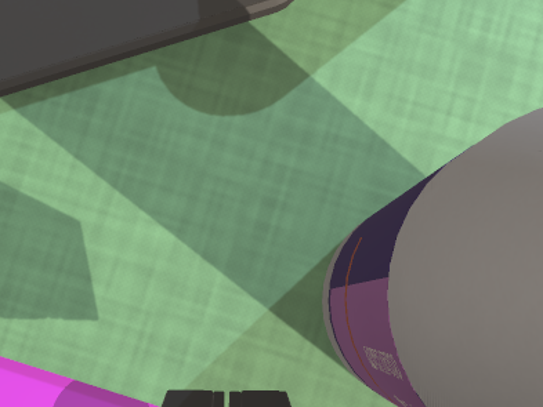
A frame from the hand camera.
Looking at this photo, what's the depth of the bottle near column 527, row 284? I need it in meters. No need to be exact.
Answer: approximately 0.08 m
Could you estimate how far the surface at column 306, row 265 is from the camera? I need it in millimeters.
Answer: approximately 206 mm
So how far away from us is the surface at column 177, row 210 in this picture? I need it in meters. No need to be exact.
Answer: approximately 0.21 m
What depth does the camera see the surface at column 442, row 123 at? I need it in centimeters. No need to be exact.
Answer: approximately 21 cm
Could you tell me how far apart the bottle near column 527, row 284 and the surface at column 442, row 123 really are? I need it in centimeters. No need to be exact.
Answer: approximately 13 cm
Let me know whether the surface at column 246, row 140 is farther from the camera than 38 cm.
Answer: no
